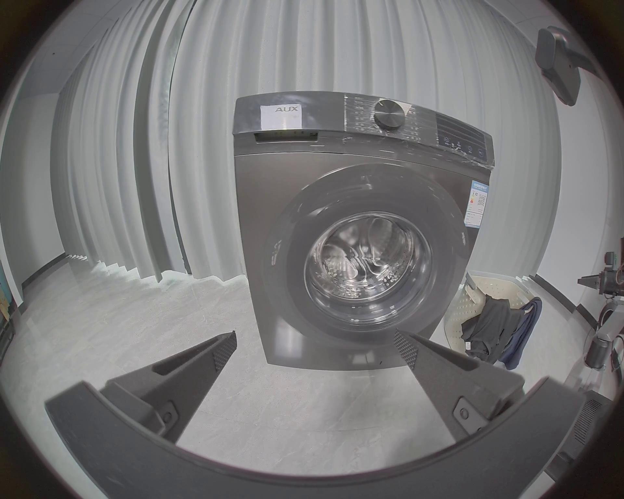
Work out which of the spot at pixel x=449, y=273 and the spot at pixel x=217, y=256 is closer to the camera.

spot at pixel x=449, y=273

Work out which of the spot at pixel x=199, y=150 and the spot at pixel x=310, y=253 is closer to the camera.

spot at pixel x=310, y=253

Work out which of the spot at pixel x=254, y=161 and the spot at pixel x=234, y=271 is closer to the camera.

spot at pixel x=254, y=161

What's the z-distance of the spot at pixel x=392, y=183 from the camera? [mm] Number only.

276

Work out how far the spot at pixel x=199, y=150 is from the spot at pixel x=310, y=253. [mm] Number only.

913

